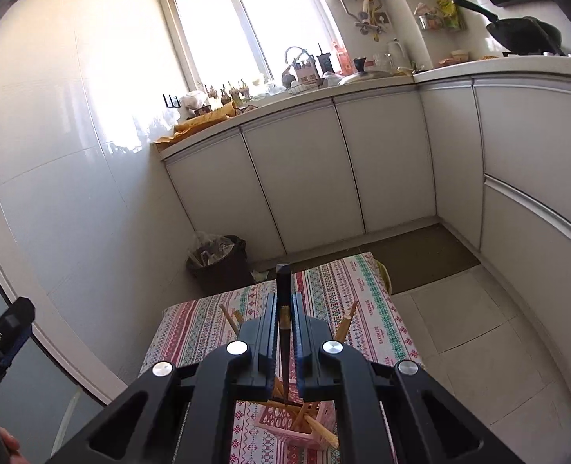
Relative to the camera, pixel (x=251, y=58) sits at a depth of 135.5 cm.
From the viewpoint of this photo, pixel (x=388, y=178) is 101.9 cm away.
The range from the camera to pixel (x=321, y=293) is 54.3 cm.
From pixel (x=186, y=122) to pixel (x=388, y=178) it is 108.8 cm.
